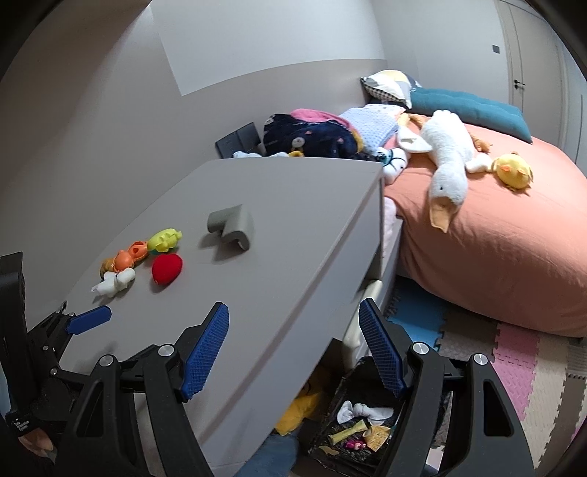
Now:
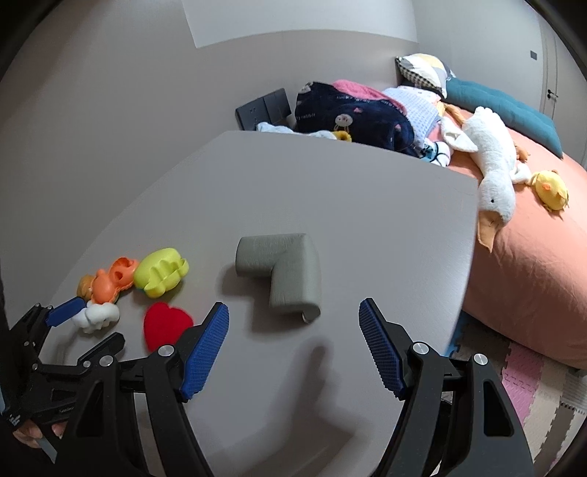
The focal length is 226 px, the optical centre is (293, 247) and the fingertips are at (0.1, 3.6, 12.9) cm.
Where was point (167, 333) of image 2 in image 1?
[168, 269]
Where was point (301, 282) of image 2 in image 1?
[237, 223]
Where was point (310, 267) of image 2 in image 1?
[243, 218]
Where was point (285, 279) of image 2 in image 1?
[229, 223]
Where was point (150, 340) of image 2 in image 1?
[157, 277]
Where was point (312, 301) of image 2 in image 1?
[242, 230]
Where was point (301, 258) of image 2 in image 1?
[238, 214]
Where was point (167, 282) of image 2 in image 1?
[169, 241]
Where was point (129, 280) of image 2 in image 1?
[143, 252]
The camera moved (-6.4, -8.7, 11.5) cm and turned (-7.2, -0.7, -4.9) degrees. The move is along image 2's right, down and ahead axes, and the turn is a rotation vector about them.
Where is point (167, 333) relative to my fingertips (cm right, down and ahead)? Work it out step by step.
Match in image 1: (168, 269)
Lens distortion: too large to triangulate
Depth by eye ≈ 13.8 cm
Right of the camera ≈ -9.3 cm
Down from the camera ≈ 6.3 cm
From the fingertips = (right, down, depth) - fingertips = (-9.3, 6.3, 13.8) - (0.1, 3.6, 12.9) = (-9.4, 2.7, 0.9) cm
Would closing now pinch that exact spot? no
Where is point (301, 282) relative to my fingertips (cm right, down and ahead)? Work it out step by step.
Match in image 1: (237, 223)
Lens distortion: small
Without the rotation = (237, 223) rotated by (7.2, 0.7, 4.9) degrees = (242, 189)
Shift in y = 189 - 282 = -93 px
Pixels from centre = 189 - 247 = -58 px
Depth = (focal length × move down - pixels from centre × move ahead) / shift = (226 × (-8.7) - (-58) × 11.5) / (-93) = (-1966.2 - (-667)) / (-93) = -1299.2 / (-93) = 14.0 cm
Right of the camera = (x - centre x) × depth / focal length = (301 - 293) × 14.0 / 226 = 0.5 cm
Down from the camera = (y - centre y) × depth / focal length = (282 - 247) × 14.0 / 226 = 2.2 cm
From the fingertips = (right, down, depth) - fingertips = (0.5, 2.2, 14.0) - (0.1, 3.6, 12.9) = (0.4, -1.4, 1.1) cm
Would closing now pinch that exact spot? maybe
